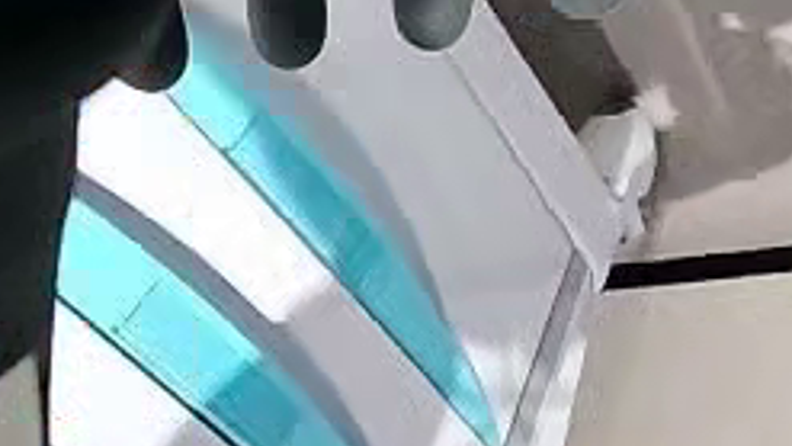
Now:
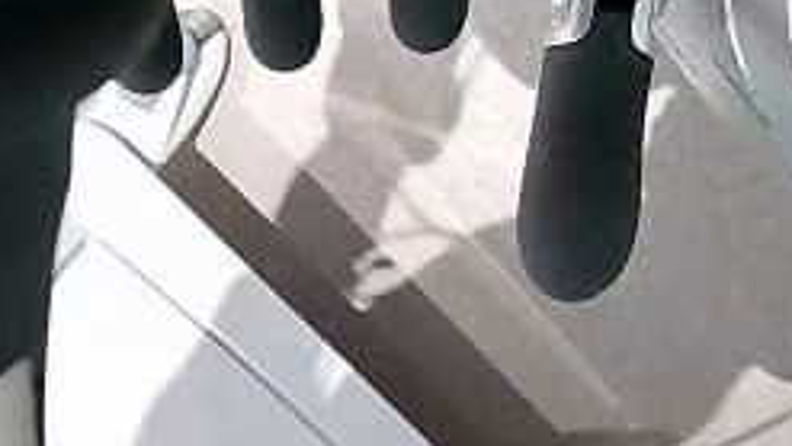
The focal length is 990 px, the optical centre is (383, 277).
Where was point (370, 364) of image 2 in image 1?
out of view
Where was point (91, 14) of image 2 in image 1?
on the gripper
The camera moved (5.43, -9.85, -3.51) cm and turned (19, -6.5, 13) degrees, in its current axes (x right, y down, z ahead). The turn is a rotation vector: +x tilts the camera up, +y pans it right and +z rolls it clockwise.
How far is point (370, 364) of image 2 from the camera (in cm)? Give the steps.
Match in image 1: out of view, so can't triangulate
Depth ~ 92.7 cm
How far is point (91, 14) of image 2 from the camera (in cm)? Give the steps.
Match in image 1: it moves with the camera, so can't triangulate
Depth ~ 5.6 cm
